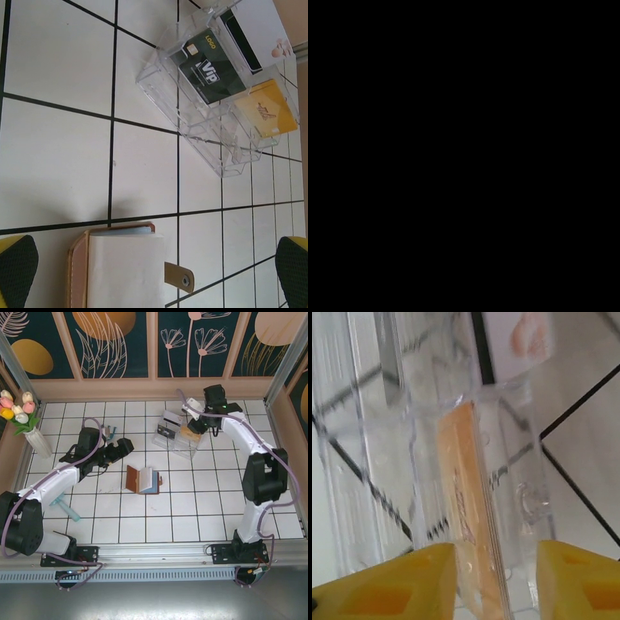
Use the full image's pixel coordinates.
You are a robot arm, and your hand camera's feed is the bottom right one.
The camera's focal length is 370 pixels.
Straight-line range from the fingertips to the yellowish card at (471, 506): 2 in.
